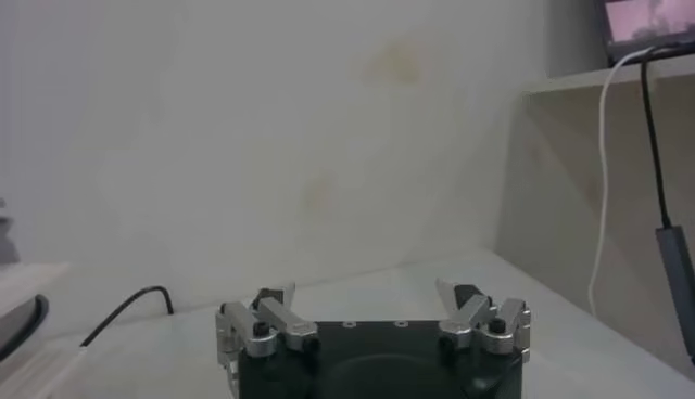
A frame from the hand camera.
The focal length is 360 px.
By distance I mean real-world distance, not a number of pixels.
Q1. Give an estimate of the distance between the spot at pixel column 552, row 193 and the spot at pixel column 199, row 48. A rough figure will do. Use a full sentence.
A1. Going straight from the spot at pixel column 552, row 193 to the spot at pixel column 199, row 48 covers 597 mm.

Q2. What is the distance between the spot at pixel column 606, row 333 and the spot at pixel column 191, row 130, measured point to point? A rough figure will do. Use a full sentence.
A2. The actual distance between the spot at pixel column 606, row 333 and the spot at pixel column 191, row 130 is close to 555 mm.

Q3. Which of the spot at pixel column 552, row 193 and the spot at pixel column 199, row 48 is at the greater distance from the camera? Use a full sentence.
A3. Of the spot at pixel column 552, row 193 and the spot at pixel column 199, row 48, the one sitting further away is the spot at pixel column 552, row 193.

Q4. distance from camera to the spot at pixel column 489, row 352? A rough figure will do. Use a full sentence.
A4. Seen from the camera, the spot at pixel column 489, row 352 lies at a depth of 143 mm.

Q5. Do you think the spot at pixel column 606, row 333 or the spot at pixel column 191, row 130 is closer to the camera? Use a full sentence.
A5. Of the spot at pixel column 606, row 333 and the spot at pixel column 191, row 130, nearest the camera position is the spot at pixel column 606, row 333.

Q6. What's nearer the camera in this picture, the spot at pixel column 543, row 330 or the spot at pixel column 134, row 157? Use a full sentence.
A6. Between the spot at pixel column 543, row 330 and the spot at pixel column 134, row 157, the one that comes first in depth is the spot at pixel column 543, row 330.

